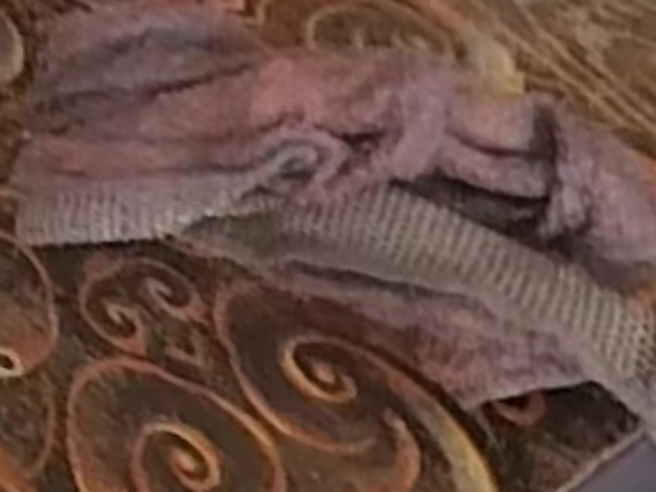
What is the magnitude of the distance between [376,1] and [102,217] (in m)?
0.154

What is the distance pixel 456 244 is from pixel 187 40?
0.085 m

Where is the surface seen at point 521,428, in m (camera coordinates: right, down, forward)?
(0.044, 0.042, 0.308)

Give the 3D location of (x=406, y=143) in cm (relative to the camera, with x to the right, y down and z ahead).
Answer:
(1.8, -2.4, 30.9)

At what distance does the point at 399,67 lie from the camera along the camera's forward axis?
12.16 inches

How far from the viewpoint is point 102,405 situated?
0.310m

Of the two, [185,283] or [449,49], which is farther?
[449,49]

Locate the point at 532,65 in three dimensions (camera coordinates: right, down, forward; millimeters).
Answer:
(63, -56, 417)

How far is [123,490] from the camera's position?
0.294m

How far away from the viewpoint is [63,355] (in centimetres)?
32.2

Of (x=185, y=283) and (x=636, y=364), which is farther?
(x=185, y=283)

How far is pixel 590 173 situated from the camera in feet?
1.026

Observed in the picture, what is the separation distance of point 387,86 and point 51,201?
0.287ft

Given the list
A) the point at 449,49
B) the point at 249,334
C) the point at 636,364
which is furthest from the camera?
the point at 449,49

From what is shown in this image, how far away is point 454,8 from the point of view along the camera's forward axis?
0.437m

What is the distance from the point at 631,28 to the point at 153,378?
0.676 feet

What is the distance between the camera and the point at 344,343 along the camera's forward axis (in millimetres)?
327

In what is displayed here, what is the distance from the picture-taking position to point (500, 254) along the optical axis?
311 millimetres

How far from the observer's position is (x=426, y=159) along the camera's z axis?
0.316 metres

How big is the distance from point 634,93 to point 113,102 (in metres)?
0.166

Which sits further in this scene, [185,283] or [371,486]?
[185,283]

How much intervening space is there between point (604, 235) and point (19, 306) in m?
0.144

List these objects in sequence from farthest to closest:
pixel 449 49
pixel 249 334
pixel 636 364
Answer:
pixel 449 49
pixel 249 334
pixel 636 364
